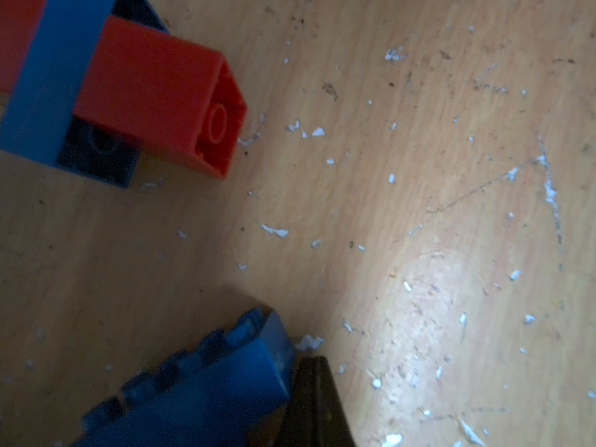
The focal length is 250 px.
true distance the spot at pixel (37, 107) to the dark brick seen at (98, 155) (millimeters) ... 18
true distance the spot at pixel (184, 278) to the spot at pixel (536, 375) (millimeters) ... 150
true distance the spot at pixel (590, 375) to the spot at pixel (149, 234) (millimeters) ... 192
true distance the spot at pixel (523, 313) to the spot at pixel (353, 373) (millimeters) ... 76
lens-to-spot at pixel (37, 107) distance (millimeters) ... 77
depth of the spot at pixel (590, 375) (millimeters) ... 99
the dark brick seen at (98, 155) range from camera (millimeters) ... 91
the spot at pixel (149, 234) camera depth (millimeters) ... 106
